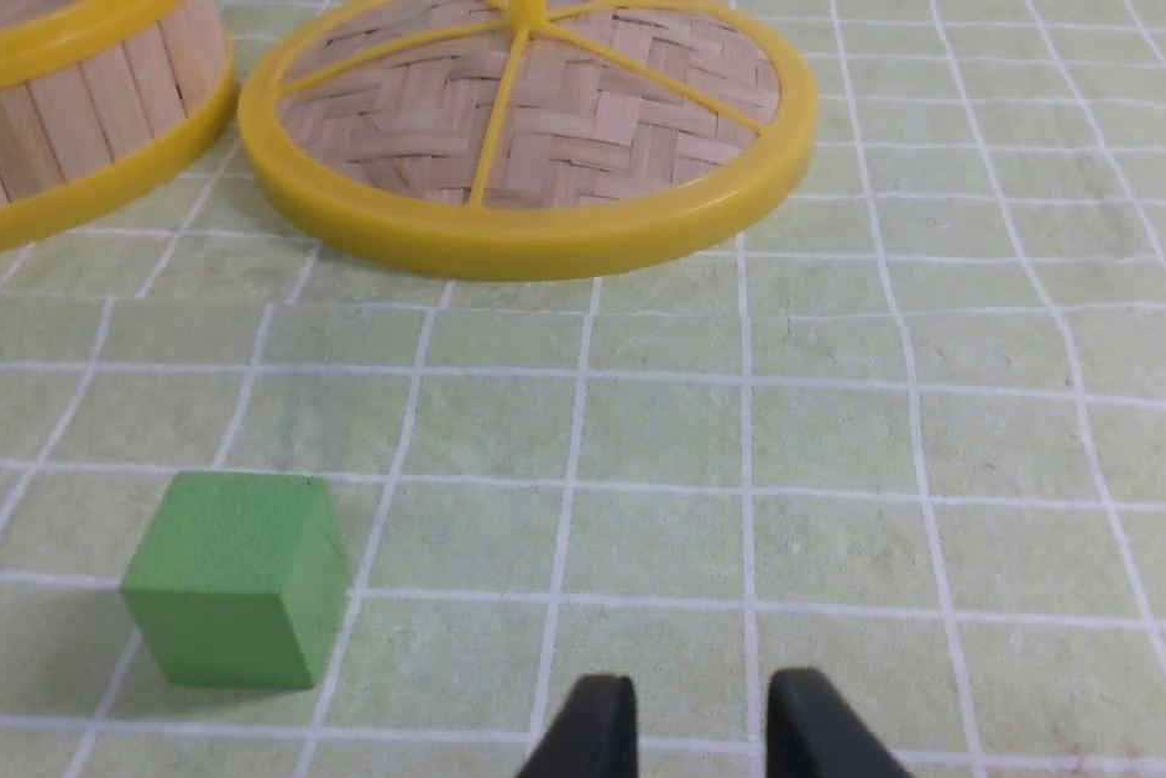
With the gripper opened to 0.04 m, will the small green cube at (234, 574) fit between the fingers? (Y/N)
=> N
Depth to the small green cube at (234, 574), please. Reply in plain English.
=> The small green cube at (234, 574) is at a depth of 235 mm.
